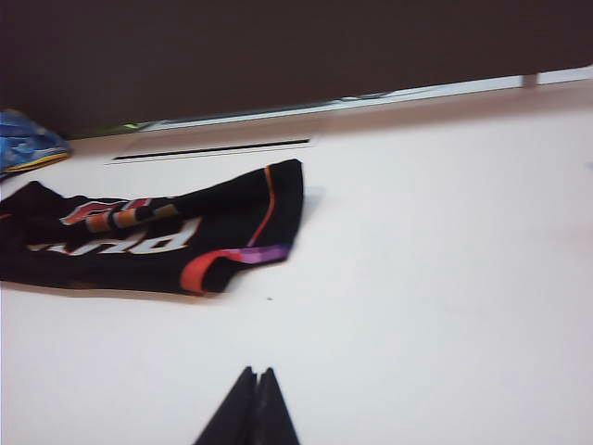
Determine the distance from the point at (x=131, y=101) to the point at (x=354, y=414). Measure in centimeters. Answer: roughly 76.4 centimeters
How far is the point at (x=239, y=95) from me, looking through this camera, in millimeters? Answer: Roughly 758 millimeters from the viewpoint.
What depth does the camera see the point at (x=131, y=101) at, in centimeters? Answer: 82.8 centimeters or so.
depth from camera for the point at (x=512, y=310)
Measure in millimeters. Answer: 295 millimeters.
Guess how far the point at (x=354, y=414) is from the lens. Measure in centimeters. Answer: Roughly 25.4 centimeters.
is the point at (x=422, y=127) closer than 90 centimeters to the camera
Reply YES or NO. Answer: YES.
